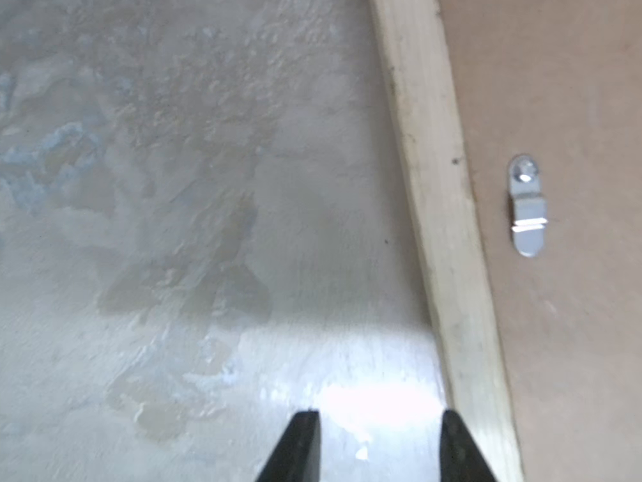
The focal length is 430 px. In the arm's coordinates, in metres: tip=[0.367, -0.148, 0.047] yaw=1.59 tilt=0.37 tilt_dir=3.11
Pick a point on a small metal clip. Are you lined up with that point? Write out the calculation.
Small metal clip: at (529, 212)
Spot straight below the gripper: (369, 364)
Offset right in the image ≈ 0.039 m
Offset up in the image ≈ 0.045 m
Image right, in the arm's axes = (cos(yaw), sin(yaw)) = (cos(1.59), sin(1.59)) = (-0.019, 1.000)
Image up, in the arm's axes = (-sin(yaw), cos(yaw)) = (-1.000, -0.019)
Move = offset right × image right + offset up × image up = 0.039 × (-0.019, 1.000) + 0.045 × (-1.000, -0.019) = (-0.046, 0.038) m
Target = tip + move = (0.367, -0.148) + (-0.046, 0.038) = (0.321, -0.110) m
Length of the move = √((-0.046)² + 0.038²) = 0.060 m
Lined up (within 0.02 m)? 0.060 ≥ 0.02, so no
